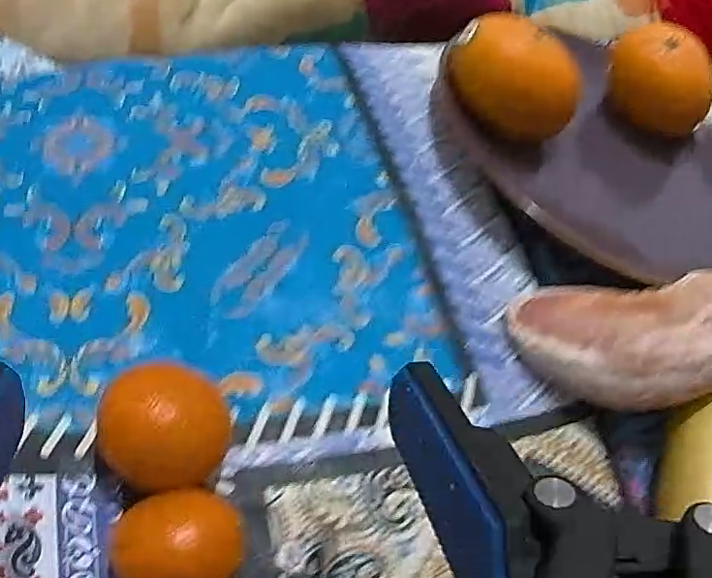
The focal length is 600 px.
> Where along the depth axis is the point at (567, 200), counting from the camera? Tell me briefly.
I'd estimate 10.0 in.
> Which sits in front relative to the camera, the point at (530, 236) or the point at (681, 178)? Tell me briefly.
Pretty sure it's the point at (530, 236).
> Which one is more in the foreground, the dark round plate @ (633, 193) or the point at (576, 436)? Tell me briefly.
The point at (576, 436) is nearer.
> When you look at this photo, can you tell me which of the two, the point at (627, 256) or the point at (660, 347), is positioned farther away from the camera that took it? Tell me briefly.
I think the point at (627, 256).
